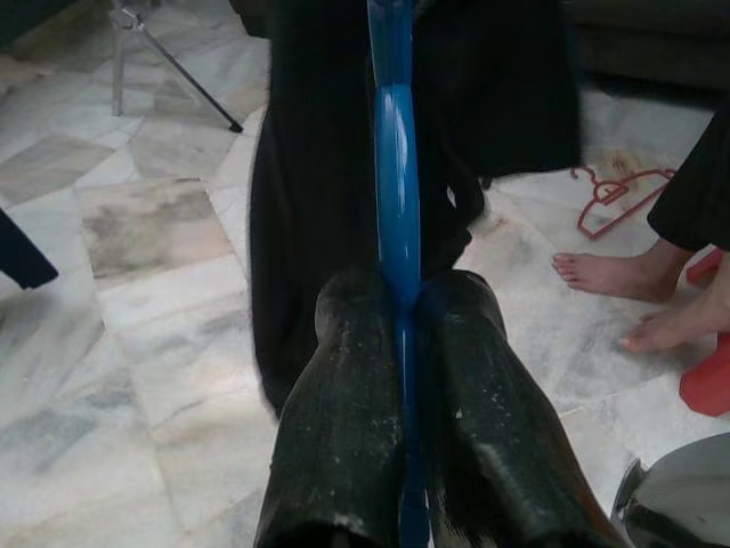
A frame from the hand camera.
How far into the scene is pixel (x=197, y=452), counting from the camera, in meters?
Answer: 0.786 m from the camera.
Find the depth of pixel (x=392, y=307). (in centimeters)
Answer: About 9.2 cm.
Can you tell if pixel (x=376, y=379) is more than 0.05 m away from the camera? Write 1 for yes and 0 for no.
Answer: 1
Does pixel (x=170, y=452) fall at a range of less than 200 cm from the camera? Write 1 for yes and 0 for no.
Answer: 1
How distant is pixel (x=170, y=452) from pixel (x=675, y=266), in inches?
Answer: Roughly 38.5 in in a straight line.
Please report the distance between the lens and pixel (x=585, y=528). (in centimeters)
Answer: I'd estimate 6.1 cm.
